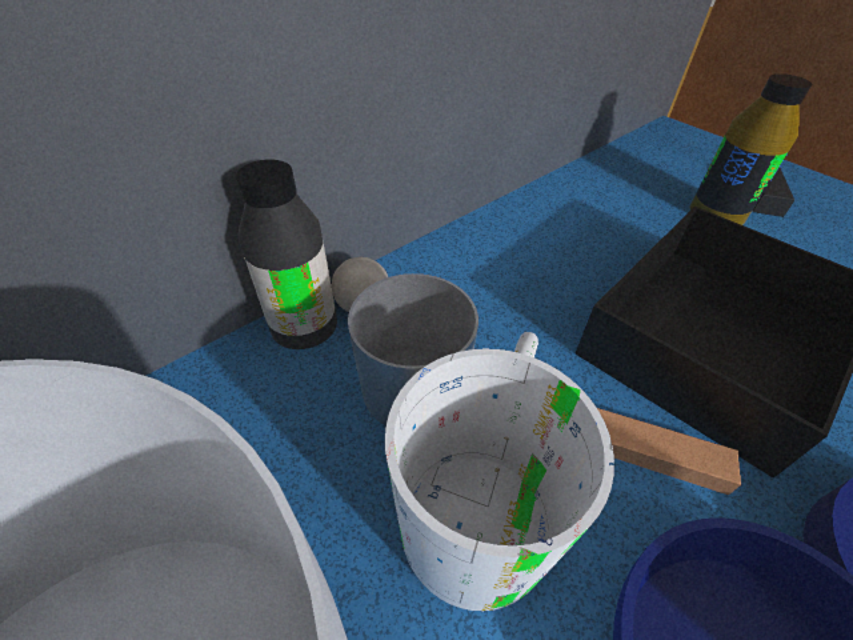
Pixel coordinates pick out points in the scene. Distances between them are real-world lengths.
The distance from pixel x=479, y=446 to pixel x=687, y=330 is 7.7 inches.
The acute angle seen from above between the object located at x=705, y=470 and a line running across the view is 20 degrees.
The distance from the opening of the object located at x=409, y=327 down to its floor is 2.6 inches.
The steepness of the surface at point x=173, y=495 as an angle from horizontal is 87 degrees.
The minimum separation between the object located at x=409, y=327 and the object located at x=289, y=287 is 1.5 inches.
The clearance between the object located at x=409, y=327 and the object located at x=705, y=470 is 3.0 inches.
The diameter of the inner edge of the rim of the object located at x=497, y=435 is 3.1 inches.
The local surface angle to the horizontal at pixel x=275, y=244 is 65 degrees.
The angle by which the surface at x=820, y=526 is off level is 90 degrees.
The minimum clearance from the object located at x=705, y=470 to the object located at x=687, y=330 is 0.4 inches.
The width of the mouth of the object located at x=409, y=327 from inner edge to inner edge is 2.7 inches.
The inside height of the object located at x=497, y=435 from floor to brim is 3.6 inches.
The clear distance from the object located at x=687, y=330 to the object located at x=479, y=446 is 2.5 inches.
